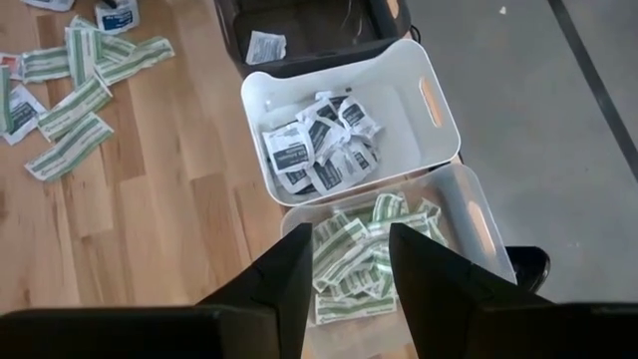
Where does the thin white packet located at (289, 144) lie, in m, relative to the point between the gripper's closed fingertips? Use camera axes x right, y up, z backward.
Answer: [-0.049, 0.056, -0.242]
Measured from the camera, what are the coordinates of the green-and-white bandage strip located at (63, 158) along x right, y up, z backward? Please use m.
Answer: [-0.290, 0.023, -0.353]
